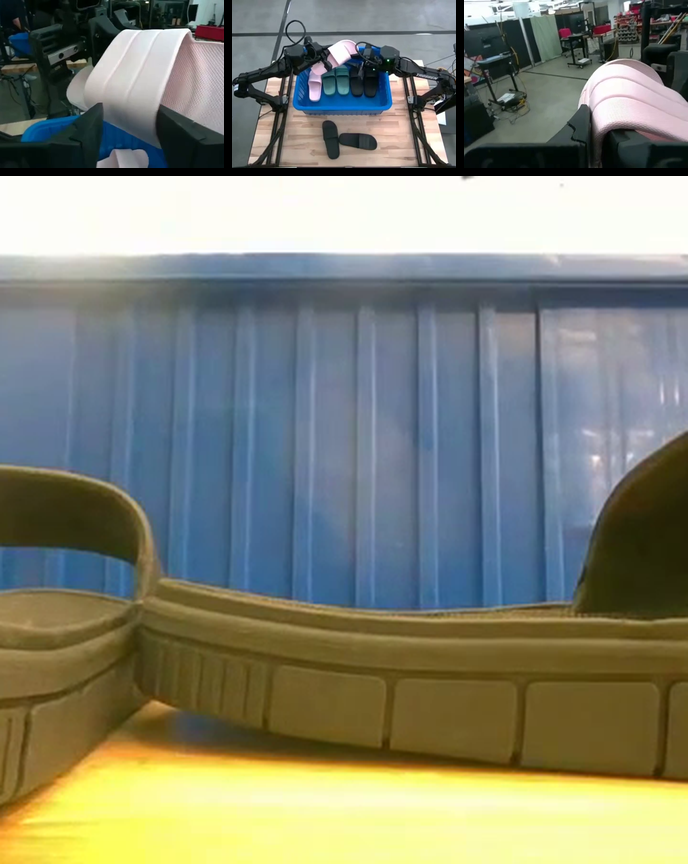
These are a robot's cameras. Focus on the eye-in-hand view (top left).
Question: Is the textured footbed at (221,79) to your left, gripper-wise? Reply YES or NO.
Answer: NO

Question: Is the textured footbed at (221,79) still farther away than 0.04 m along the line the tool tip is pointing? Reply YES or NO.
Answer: NO

